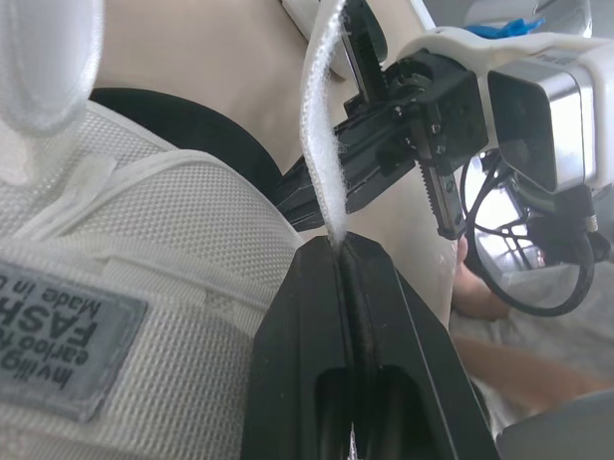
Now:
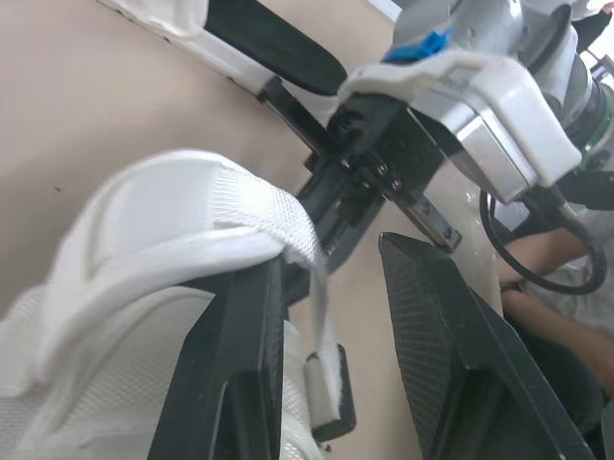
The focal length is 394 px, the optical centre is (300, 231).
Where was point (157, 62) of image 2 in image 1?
out of view
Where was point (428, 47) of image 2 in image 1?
[512, 31]
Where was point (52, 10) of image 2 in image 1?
out of view
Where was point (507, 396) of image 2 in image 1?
on the gripper
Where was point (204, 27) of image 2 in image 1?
out of view
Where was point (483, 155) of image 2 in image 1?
[562, 133]
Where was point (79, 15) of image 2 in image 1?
out of view
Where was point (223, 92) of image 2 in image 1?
[269, 10]
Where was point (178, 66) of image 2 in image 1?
out of view
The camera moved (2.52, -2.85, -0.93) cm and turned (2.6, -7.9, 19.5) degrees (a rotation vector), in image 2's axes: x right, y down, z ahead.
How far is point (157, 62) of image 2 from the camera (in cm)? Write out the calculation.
Match in image 1: out of view, so can't triangulate
Depth by eye ≈ 27.3 cm
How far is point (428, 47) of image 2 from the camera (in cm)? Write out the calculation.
Match in image 1: (512, 31)
Lens distortion: small
With the camera's turn undone = (512, 31) rotated by (-2.6, 7.9, -19.5) degrees = (497, -32)
Parallax in y = -32 - 47 = -79 px
Pixels from centre = -32 - 231 = -263 px
Depth = (focal length × move down - pixels from centre × move ahead) / parallax = (394 × (-2.85) - (-263) × (-0.93)) / (-79) = (-1122.9 - 244.59) / (-79) = -1367.49 / (-79) = 17.3 cm
